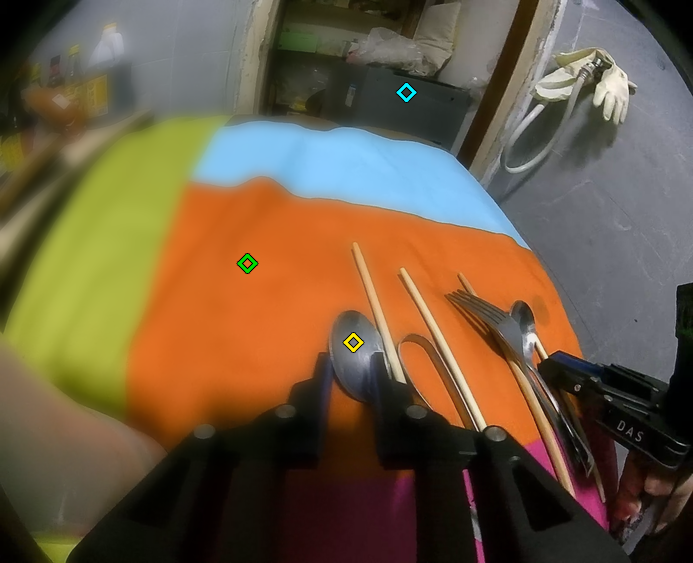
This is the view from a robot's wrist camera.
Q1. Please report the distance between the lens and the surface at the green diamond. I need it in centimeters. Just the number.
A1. 14

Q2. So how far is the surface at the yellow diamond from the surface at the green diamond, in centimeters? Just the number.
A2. 7

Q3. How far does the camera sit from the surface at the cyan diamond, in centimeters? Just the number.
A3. 78

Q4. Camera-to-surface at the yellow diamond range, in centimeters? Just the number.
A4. 12

